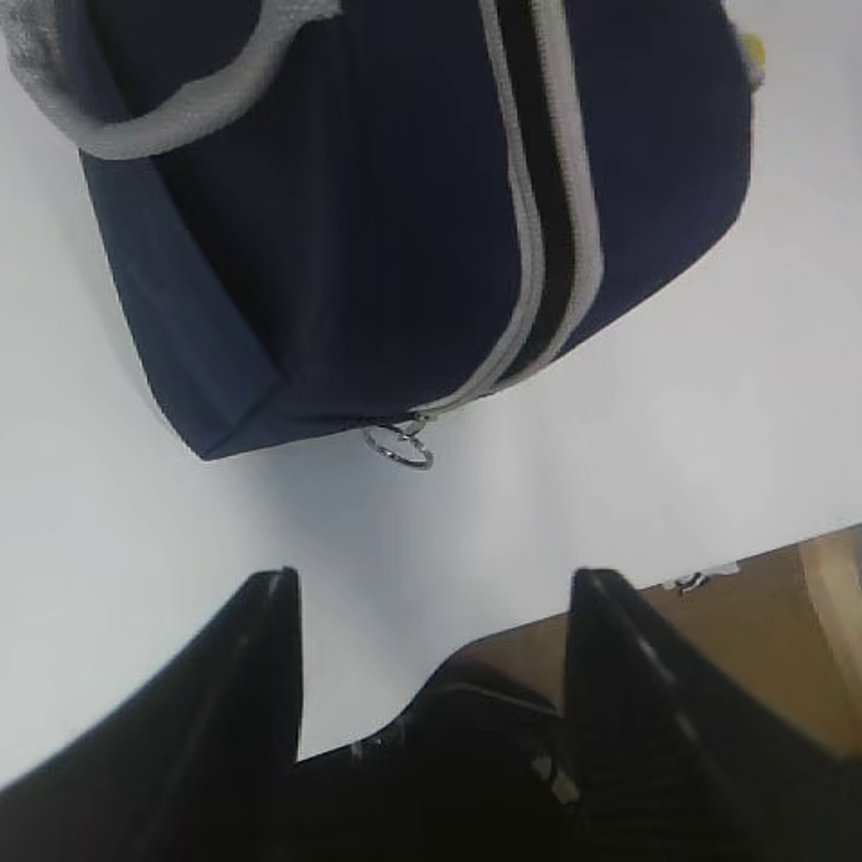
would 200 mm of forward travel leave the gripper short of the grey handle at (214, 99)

No.

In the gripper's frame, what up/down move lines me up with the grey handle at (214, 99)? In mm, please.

Up: 67 mm.

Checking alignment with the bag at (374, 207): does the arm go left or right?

Left.

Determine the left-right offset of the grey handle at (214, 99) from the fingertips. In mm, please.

Left: 52 mm.

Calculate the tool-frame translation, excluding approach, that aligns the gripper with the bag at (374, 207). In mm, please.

Left: 14 mm, up: 44 mm.

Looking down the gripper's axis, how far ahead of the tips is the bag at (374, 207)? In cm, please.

About 11.1 cm.

